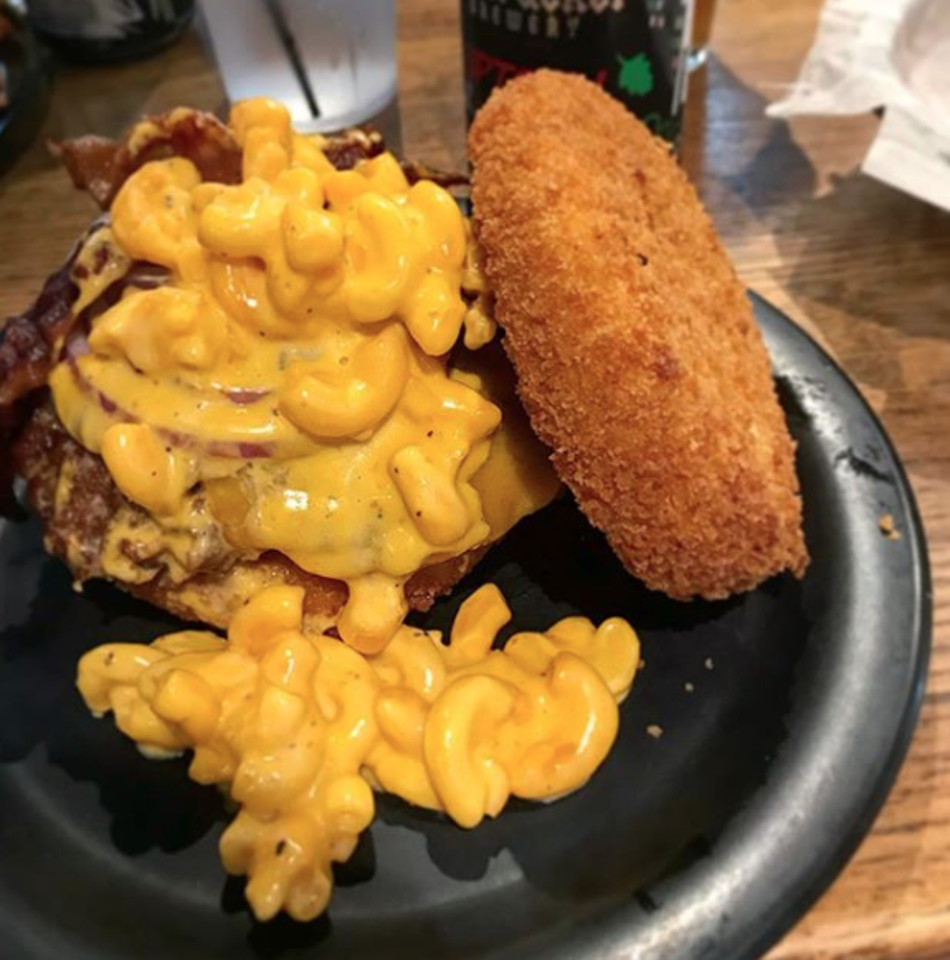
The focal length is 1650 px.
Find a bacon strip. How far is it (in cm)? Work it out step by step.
Location: (152, 146)
Endpoints: (63, 164), (235, 141)
Apparent size = √((235 - 63)² + (164 - 141)²) = 174 px
Physical size ≈ 4.0 cm
Distance from the camera = focal length · physical size / apparent size = 1650 · 4.0 / 174 = 37.9 cm
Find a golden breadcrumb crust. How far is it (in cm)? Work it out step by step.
Location: (633, 339)
Endpoints: (519, 81), (737, 587)
Apparent size = √((737 - 519)² + (587 - 81)²) = 551 px
Physical size ≈ 11.2 cm
Distance from the camera = focal length · physical size / apparent size = 1650 · 11.2 / 551 = 33.5 cm
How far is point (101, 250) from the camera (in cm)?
36.9
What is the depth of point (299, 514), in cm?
34.4
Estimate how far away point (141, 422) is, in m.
0.346
